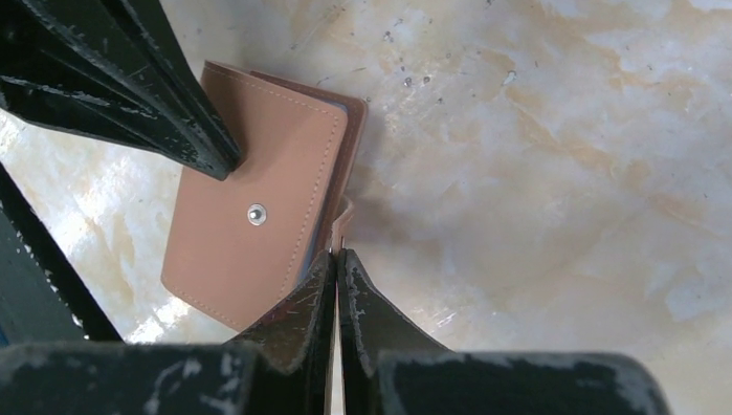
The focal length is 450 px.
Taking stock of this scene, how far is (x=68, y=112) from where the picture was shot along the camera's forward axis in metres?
0.161

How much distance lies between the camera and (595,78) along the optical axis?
0.546ft

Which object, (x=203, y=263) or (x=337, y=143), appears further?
(x=203, y=263)

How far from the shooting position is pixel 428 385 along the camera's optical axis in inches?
1.28

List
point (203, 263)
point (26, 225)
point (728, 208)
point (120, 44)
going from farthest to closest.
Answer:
point (26, 225)
point (203, 263)
point (728, 208)
point (120, 44)

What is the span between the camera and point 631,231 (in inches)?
6.73

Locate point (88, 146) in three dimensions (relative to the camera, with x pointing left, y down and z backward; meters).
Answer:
(0.153, -0.034, -0.242)

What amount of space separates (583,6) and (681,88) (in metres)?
0.044

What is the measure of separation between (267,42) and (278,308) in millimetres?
145

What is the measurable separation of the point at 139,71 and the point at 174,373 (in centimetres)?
13.1

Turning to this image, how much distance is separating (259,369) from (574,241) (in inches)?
6.65

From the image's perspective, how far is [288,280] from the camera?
0.184 meters

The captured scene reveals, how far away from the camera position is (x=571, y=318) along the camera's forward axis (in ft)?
0.599

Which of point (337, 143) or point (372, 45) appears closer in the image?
point (337, 143)

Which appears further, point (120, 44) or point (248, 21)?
point (248, 21)

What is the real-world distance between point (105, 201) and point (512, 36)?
0.222 m

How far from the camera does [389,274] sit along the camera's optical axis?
0.663 ft

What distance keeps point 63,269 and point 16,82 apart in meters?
0.162

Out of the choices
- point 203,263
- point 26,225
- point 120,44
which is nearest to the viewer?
point 120,44

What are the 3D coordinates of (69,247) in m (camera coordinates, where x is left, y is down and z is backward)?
(0.174, 0.024, -0.258)

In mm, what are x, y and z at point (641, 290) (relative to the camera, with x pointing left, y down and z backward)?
(-104, 31, -173)

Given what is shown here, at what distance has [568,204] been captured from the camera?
17.6 cm

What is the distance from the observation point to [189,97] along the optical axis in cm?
15.5
